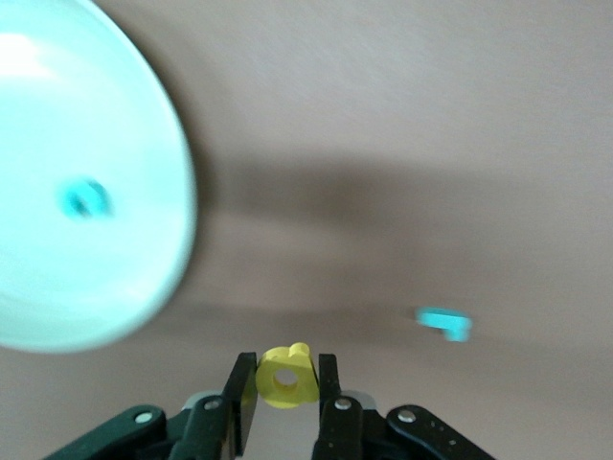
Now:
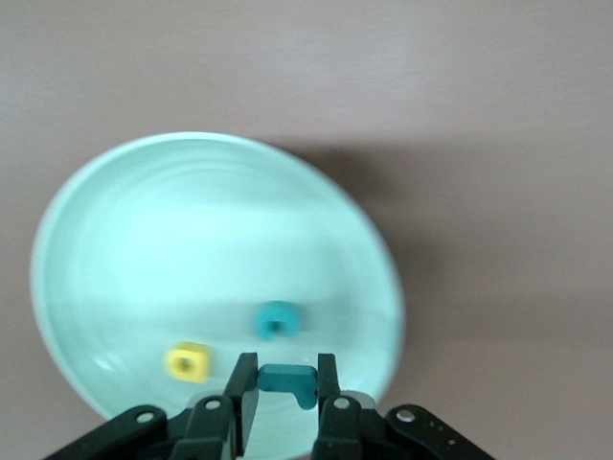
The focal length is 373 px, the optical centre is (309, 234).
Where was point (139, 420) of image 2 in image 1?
on the gripper
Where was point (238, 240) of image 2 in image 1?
[54, 106]
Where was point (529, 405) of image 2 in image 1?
[336, 341]
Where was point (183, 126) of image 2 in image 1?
out of view
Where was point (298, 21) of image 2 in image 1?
out of view
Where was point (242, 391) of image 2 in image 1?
on the gripper
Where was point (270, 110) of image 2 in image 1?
out of view
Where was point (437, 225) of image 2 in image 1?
[258, 129]
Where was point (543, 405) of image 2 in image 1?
[350, 343]
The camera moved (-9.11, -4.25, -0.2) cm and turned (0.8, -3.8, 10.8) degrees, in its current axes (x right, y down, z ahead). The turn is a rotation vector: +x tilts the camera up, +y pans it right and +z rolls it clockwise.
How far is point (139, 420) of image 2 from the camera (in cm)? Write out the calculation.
Match in image 1: it moves with the camera, so can't triangulate
Estimated depth: about 10.6 cm
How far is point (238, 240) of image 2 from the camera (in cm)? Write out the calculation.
Match in image 1: (54, 106)
Lens distortion: small
Without the rotation = (54, 106) rotated by (-0.8, 3.8, -10.8) degrees = (72, 162)
Disparity in x = 72 - 238 = -166 px
Pixels from centre = 72 - 309 = -237 px
Depth = (focal length * move right - pixels from centre * move ahead) / disparity = (373 * (-9.11) - (-237) * (-0.2)) / (-166) = (-3398.03 - 47.4) / (-166) = -3445.43 / (-166) = 20.8 cm
